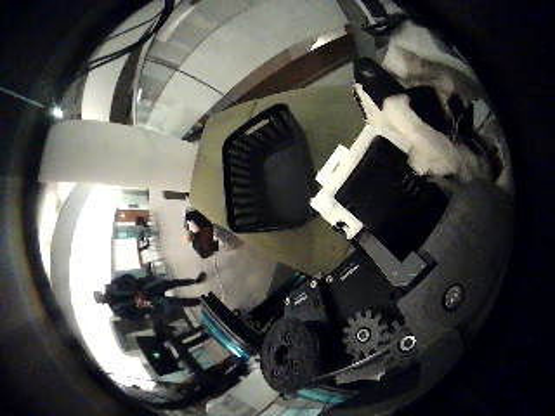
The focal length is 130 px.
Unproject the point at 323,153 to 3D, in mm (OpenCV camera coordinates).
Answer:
(160, -177, 409)

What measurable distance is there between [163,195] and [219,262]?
1.441m

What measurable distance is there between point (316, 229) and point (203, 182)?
807mm

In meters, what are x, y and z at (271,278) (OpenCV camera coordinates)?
(-0.043, 0.650, 1.069)

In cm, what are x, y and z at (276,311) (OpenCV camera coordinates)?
(0.1, 32.6, 33.1)

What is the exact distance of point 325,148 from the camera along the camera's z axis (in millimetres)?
405

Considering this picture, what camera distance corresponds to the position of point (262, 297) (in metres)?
1.119

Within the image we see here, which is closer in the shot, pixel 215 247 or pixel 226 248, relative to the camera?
pixel 215 247

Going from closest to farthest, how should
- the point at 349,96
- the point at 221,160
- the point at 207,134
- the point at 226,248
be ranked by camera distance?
the point at 349,96 < the point at 221,160 < the point at 207,134 < the point at 226,248

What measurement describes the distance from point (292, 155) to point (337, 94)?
31.2 cm

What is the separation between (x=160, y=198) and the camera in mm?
3732

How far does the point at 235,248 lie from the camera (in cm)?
133.1

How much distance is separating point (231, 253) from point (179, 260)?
2201 mm

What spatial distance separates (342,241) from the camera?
0.375 meters

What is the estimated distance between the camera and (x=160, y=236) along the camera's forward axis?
12.237 ft

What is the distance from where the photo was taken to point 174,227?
2.608 meters

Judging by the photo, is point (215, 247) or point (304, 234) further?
point (215, 247)

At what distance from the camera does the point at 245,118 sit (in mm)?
631

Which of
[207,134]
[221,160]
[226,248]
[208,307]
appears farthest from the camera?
[226,248]

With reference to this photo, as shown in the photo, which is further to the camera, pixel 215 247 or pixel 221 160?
pixel 215 247

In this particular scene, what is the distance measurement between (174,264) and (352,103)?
171.82 inches

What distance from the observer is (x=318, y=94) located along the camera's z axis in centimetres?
41.1

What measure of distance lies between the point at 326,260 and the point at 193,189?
1.052 m
